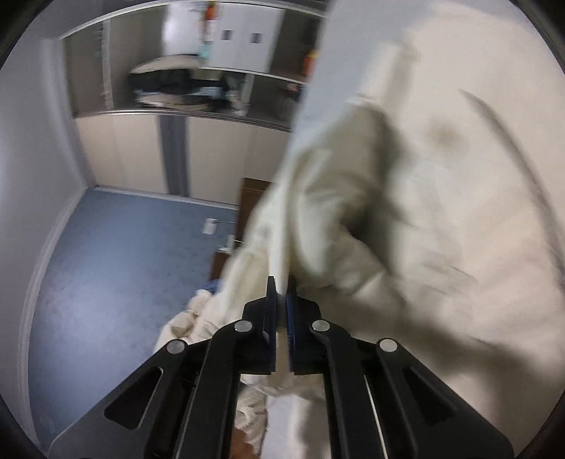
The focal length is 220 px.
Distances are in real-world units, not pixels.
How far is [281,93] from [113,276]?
207.1cm

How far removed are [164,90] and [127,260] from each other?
1.405 m

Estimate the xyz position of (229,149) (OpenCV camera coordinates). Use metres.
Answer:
(-0.399, -0.618, 1.561)

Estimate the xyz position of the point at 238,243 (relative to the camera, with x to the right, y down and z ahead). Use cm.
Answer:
(-32.6, 10.5, 164.0)

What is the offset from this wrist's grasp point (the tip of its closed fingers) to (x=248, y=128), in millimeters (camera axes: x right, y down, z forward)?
(-235, -758, 1287)

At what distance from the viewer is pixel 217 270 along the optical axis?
5.294ft

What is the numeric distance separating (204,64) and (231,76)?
218 mm

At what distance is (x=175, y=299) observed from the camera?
4.833 ft

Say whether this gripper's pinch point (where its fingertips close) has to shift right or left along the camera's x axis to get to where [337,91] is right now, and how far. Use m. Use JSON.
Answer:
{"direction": "right", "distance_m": 0.130}

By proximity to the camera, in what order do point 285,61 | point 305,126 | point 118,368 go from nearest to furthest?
point 305,126, point 118,368, point 285,61

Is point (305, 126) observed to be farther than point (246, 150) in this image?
No

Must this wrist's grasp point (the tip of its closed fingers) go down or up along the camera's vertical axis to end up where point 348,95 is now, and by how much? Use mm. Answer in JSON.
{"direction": "up", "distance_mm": 311}

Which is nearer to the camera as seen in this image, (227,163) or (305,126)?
(305,126)

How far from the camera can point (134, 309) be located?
1.318 meters

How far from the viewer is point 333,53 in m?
0.444

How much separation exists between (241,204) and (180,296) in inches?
34.07

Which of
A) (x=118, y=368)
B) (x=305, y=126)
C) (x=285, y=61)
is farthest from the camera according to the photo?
(x=285, y=61)

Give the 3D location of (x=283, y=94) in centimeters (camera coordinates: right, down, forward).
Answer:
(1.9, -110.5, 153.6)

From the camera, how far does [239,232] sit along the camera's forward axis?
1.548 meters

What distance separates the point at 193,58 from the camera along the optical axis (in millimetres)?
1131

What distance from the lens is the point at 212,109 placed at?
1.375 meters

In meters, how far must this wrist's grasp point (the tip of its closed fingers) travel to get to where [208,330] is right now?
0.758

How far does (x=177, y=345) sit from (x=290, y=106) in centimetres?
183.5

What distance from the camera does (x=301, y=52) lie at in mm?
1317

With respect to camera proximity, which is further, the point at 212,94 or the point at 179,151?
the point at 179,151

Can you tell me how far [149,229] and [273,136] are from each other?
135.7 centimetres

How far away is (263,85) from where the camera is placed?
4.830 ft
